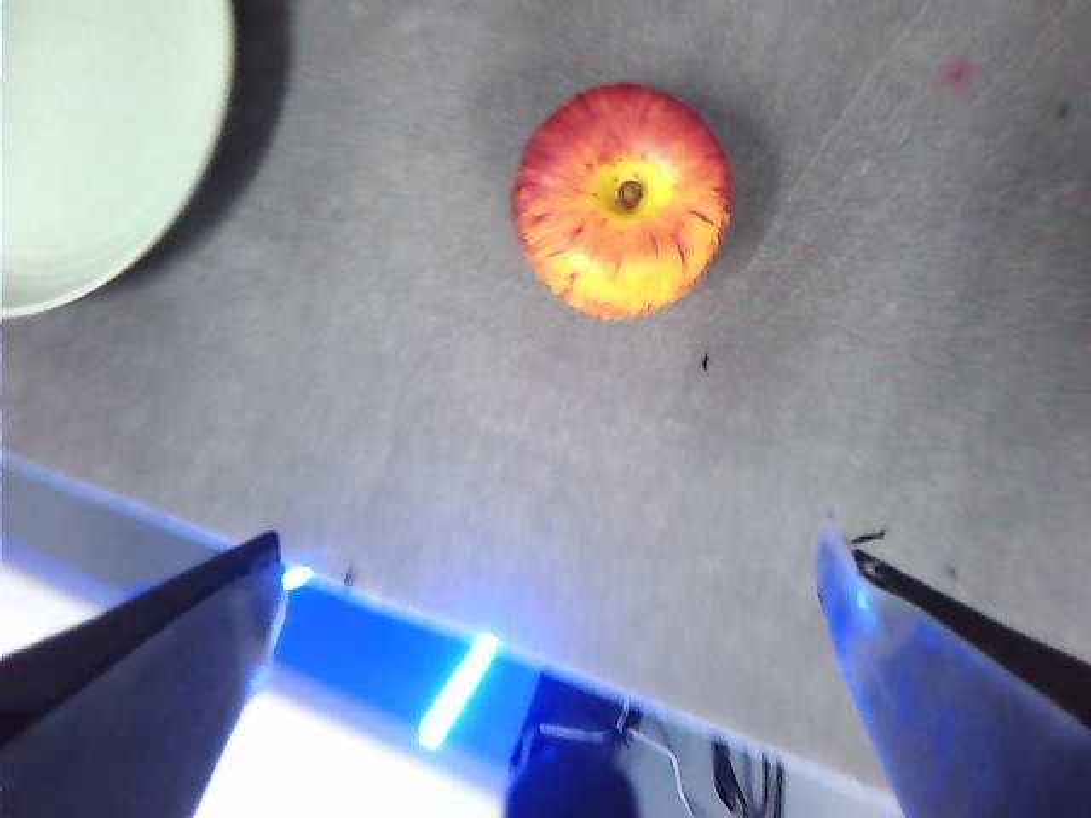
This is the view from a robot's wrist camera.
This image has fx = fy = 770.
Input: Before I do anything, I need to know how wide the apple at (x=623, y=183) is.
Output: 6.6 cm.
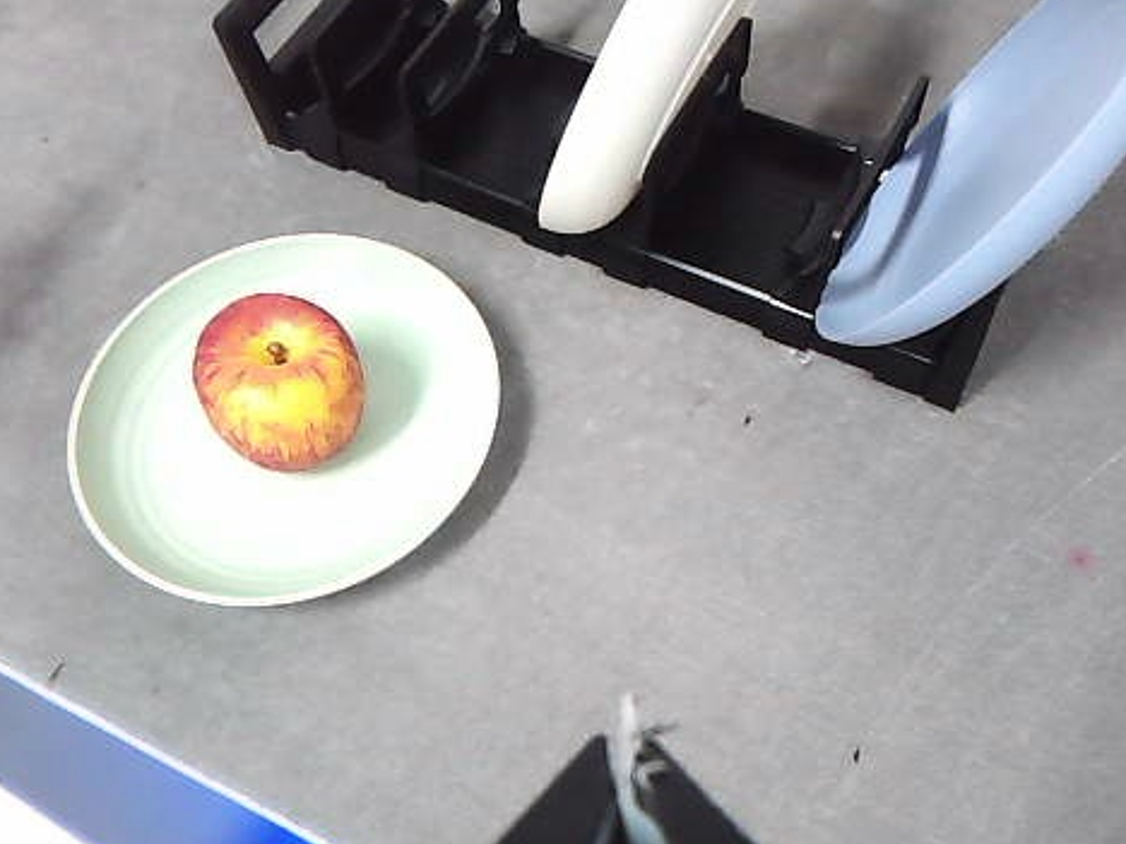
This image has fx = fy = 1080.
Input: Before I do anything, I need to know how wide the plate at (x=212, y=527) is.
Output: 19.7 cm.
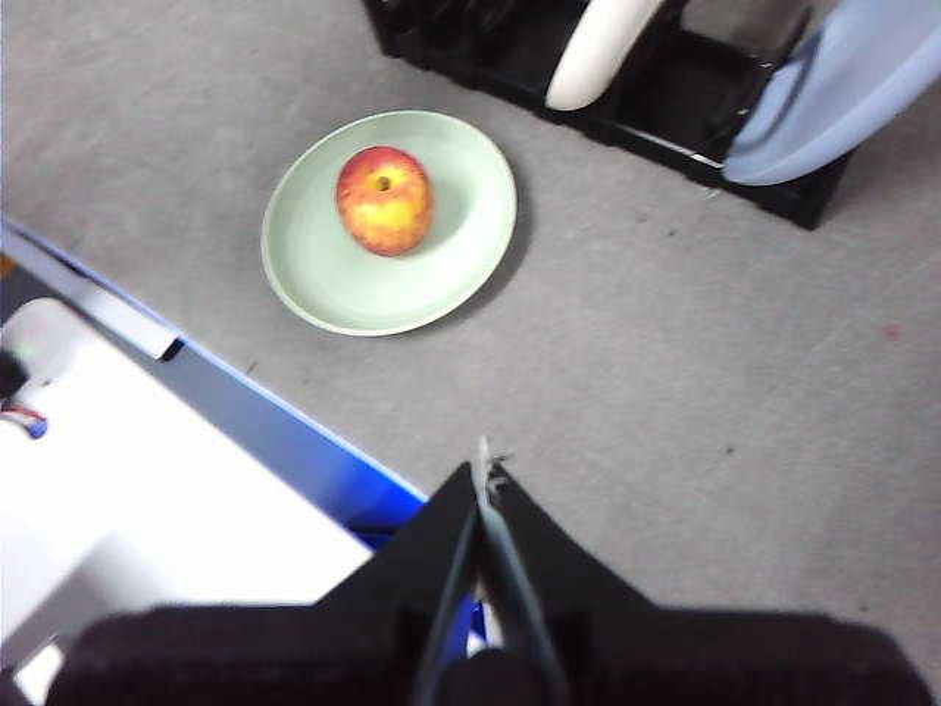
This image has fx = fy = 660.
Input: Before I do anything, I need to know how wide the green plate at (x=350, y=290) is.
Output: 20.0 cm.
